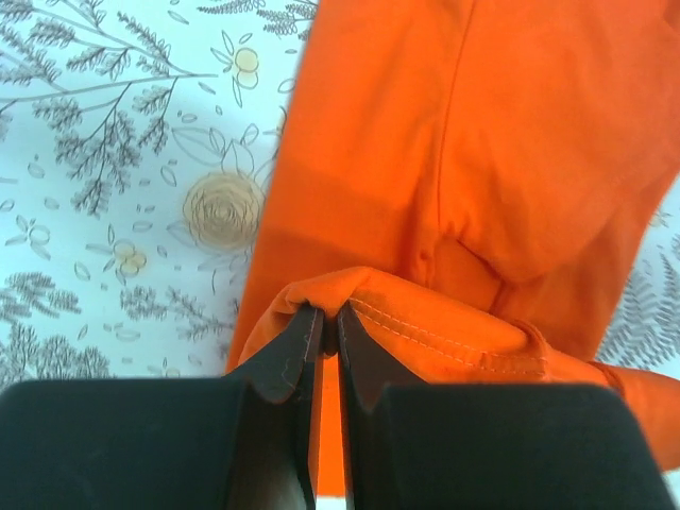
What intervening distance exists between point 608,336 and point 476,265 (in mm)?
124

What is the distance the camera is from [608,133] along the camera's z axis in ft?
0.75

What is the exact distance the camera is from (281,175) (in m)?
0.20

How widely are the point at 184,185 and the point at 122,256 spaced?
4.6 cm

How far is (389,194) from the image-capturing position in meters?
0.21

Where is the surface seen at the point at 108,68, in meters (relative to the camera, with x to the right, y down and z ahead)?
(-0.098, -0.083, 0.181)

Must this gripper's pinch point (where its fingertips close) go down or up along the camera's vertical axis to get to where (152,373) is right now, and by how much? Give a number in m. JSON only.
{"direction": "down", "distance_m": 0.043}

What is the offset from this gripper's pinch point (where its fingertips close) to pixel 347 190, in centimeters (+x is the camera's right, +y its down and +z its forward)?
(0.9, -5.2, 5.6)

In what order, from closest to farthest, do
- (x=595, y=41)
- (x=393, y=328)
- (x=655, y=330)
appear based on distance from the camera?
(x=393, y=328)
(x=595, y=41)
(x=655, y=330)

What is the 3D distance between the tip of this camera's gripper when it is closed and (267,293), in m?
0.07

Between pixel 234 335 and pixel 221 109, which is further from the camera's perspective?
pixel 234 335

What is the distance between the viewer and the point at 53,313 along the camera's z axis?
0.20m

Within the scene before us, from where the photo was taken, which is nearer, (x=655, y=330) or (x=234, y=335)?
(x=234, y=335)

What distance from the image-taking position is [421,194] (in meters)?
0.21

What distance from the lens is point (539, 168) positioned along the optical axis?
0.22m

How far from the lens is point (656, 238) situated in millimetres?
268

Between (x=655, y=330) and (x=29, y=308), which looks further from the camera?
(x=655, y=330)

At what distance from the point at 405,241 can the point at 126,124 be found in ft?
0.47

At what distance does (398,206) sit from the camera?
211mm

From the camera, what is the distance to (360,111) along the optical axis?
0.656 feet

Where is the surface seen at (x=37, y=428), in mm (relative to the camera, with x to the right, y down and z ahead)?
(-22, 13, 31)

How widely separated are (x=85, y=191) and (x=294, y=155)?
0.323 ft

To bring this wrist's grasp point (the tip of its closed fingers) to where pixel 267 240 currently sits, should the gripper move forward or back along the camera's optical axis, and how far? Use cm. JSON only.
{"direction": "forward", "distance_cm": 5.8}

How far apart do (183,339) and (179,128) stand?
0.349 ft

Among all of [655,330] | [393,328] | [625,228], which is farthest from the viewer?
[655,330]

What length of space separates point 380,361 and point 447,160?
0.482ft

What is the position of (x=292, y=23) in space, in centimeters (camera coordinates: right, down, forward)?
(-1.8, -10.9, 19.1)
